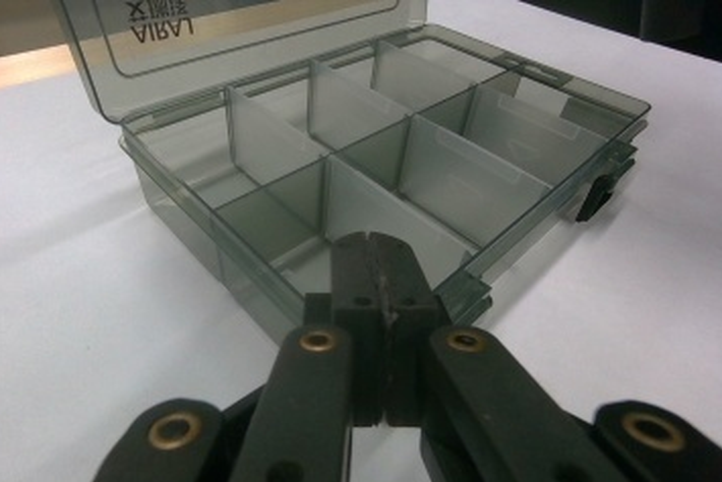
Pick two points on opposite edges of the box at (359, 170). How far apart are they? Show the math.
Physical span ≈ 19.3 cm
Opposite edges: (139, 170), (623, 170)
Span in pixels = 623 - 139 = 484 px
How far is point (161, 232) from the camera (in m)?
0.182
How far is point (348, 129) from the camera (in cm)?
21.3
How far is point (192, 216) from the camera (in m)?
0.141
